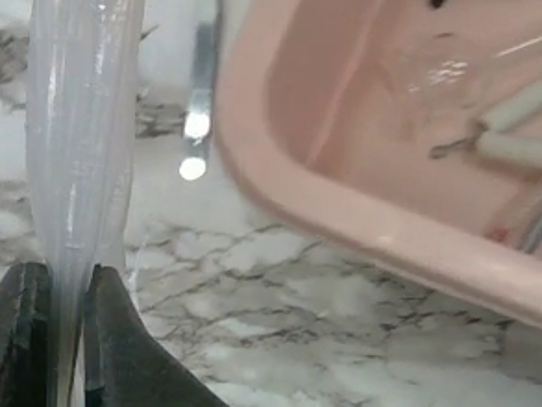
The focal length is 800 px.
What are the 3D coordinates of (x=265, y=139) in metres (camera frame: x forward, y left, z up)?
(0.194, 0.002, 0.015)

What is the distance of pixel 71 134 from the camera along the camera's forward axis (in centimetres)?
15.0

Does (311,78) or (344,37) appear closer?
(311,78)

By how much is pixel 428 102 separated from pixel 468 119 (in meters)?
0.017

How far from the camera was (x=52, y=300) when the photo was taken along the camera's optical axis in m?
0.135

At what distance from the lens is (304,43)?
0.225 metres

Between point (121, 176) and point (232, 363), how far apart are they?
18.5 cm

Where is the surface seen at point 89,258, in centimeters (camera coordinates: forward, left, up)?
(15.0, 3.4, -1.0)

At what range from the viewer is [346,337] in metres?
0.327

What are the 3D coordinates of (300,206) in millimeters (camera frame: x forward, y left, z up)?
(191, -6, -1)

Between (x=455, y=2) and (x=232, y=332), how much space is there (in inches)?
6.51

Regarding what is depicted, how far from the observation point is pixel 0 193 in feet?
1.135

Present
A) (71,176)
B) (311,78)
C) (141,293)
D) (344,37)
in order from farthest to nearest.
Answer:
1. (141,293)
2. (344,37)
3. (311,78)
4. (71,176)

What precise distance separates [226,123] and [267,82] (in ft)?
0.046

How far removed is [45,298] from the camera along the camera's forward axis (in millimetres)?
127

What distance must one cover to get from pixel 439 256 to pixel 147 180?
7.19 inches

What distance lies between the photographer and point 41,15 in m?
0.147

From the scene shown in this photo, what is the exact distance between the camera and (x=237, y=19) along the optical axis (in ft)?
1.183

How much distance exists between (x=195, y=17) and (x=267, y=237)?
106 millimetres

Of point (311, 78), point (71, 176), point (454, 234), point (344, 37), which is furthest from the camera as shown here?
point (344, 37)

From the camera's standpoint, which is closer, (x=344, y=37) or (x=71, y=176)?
(x=71, y=176)

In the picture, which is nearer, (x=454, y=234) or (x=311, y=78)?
(x=454, y=234)

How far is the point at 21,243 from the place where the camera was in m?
0.341
